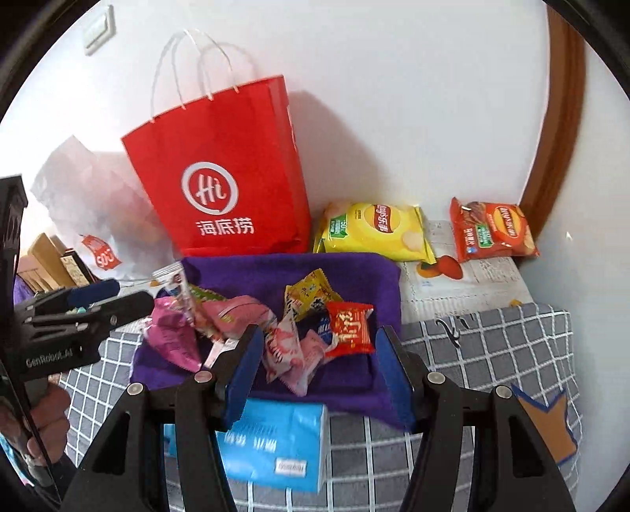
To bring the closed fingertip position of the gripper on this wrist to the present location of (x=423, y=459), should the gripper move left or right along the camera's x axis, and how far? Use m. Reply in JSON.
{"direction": "right", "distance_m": 0.024}

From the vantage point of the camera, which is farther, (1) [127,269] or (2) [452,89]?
(1) [127,269]

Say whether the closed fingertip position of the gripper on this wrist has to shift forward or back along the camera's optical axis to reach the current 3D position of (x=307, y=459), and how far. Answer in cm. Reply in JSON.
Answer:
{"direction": "forward", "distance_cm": 2.6}

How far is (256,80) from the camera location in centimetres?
25.5

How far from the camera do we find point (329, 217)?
381mm

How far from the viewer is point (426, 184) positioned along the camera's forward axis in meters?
0.382

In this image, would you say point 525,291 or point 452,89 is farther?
point 525,291

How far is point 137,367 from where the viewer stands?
0.233 metres

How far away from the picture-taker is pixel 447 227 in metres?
0.421

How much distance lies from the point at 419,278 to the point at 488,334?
0.136m

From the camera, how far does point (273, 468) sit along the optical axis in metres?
0.149

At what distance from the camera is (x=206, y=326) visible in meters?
0.266

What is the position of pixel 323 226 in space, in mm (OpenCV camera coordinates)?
(6, -65, 374)

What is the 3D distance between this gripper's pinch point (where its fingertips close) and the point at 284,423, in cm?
11.3

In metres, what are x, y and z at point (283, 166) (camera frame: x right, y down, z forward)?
(-0.041, -0.114, 0.253)

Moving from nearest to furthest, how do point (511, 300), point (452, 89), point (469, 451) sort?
point (469, 451), point (452, 89), point (511, 300)

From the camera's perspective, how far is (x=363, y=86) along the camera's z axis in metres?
0.267

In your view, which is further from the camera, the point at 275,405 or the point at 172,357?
the point at 172,357

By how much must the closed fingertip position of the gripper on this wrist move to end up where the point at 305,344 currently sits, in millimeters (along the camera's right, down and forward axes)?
(-17, 47, 127)

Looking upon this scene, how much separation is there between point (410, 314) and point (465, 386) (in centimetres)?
12.3

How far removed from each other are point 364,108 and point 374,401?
0.371 metres

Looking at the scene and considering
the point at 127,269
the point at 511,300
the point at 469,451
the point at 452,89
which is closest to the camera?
the point at 469,451

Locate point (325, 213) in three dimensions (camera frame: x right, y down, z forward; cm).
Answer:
(0.8, -9.2, 39.9)

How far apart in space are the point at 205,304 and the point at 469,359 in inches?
13.11

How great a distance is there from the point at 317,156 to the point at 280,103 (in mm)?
139

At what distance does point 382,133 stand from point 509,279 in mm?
320

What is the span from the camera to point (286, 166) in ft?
0.839
